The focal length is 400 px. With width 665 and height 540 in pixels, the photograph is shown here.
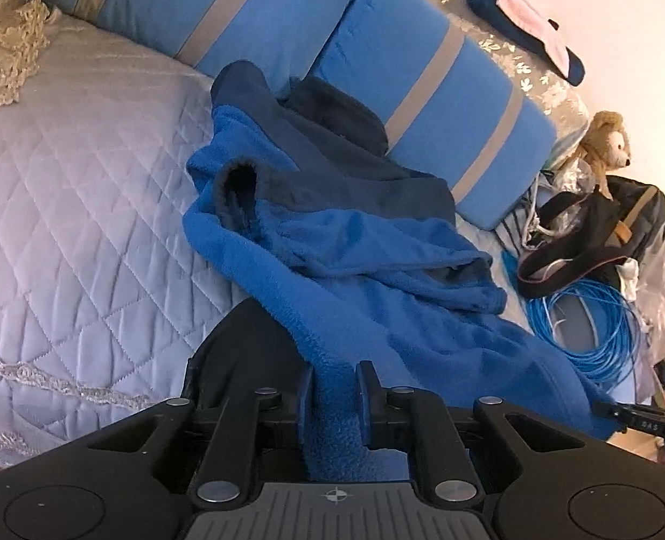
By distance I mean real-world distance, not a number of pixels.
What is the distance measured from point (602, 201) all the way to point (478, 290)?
68.9cm

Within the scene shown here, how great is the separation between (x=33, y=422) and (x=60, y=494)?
208 millimetres

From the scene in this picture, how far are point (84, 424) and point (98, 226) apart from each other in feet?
0.570

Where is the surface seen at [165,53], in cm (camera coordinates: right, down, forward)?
(-28.2, -36.8, 55.6)

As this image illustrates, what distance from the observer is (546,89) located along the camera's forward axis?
872 mm

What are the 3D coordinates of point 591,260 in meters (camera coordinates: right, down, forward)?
(0.656, -0.028, 0.854)

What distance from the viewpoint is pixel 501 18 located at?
2.293 ft

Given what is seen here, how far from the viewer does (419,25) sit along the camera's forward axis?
64.8 cm

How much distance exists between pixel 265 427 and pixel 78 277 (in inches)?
10.06

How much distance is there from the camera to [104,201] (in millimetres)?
328

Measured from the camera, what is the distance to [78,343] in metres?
0.241

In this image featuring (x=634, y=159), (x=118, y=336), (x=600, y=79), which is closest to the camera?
(x=118, y=336)

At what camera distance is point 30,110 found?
322 mm

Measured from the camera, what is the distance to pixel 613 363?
74.0cm

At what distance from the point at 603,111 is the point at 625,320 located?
28.24 inches

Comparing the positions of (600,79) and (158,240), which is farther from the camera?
(600,79)

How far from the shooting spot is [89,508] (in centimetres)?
5.0

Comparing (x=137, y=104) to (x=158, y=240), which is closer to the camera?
(x=158, y=240)

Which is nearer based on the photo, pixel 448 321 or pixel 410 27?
pixel 448 321

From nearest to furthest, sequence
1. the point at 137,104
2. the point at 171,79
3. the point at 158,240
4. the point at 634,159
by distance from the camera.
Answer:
the point at 158,240 < the point at 137,104 < the point at 171,79 < the point at 634,159

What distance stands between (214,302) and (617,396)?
2.944 feet

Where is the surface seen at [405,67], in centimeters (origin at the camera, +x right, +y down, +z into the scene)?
(13.7, -38.8, 68.1)

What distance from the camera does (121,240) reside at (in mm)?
315
